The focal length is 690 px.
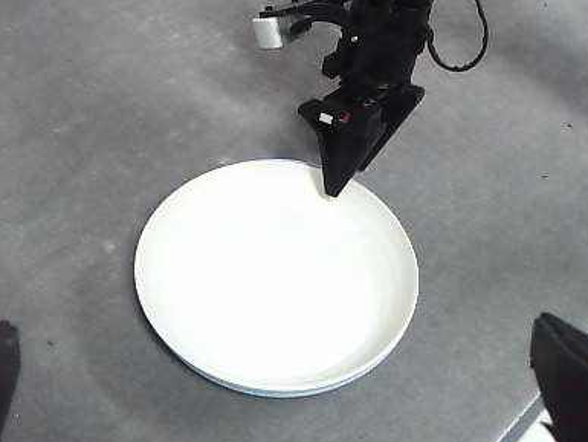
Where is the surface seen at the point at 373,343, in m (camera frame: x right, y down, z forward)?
(0.055, 0.084, 0.487)

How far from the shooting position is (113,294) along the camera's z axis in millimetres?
507

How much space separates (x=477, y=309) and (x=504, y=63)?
0.289 meters

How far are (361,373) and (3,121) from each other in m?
0.374

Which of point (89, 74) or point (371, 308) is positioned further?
point (89, 74)

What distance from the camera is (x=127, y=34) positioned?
67.9 cm

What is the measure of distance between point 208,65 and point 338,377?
0.338 metres

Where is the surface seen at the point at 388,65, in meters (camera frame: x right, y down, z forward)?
(0.068, -0.112, 0.492)

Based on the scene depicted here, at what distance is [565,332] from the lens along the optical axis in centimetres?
11.4

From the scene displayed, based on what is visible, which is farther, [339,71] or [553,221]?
[553,221]

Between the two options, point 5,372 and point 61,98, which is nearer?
point 5,372

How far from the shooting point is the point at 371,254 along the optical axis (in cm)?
52.9

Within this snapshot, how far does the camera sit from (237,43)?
681mm

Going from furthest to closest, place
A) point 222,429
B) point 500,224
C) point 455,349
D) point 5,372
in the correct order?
point 500,224
point 455,349
point 222,429
point 5,372

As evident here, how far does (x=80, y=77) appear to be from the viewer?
639 mm

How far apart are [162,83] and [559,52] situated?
15.73 inches

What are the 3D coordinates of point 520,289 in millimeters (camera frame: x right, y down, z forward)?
(170, 51, 532)

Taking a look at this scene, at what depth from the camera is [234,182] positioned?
1.802 ft

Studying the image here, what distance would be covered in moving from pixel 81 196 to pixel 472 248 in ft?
1.032

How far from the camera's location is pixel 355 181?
0.560 m

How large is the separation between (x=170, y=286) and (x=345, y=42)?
22.0cm

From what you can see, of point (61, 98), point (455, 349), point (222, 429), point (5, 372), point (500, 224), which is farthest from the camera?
point (61, 98)

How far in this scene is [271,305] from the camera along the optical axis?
507 millimetres
